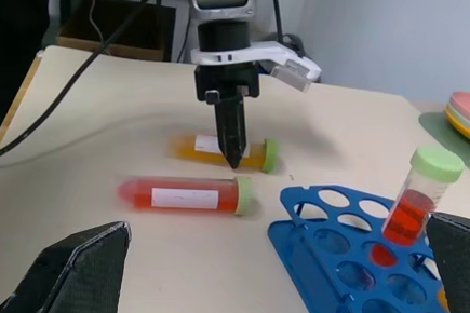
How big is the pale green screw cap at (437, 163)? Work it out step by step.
Real span ≈ 3.2 cm
Edges: (415, 152), (459, 174)
Apparent span = sqrt((459 - 415)^2 + (174 - 152)^2) = 49 px
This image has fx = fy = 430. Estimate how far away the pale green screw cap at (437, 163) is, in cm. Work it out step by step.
Depth = focal length * real span / apparent span = 430 * 3.2 / 49 = 28.1 cm
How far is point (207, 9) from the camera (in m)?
0.362
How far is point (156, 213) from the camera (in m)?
0.362
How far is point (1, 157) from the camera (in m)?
0.384
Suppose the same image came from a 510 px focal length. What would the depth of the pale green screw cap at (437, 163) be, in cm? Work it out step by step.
Depth = focal length * real span / apparent span = 510 * 3.2 / 49 = 33.3 cm
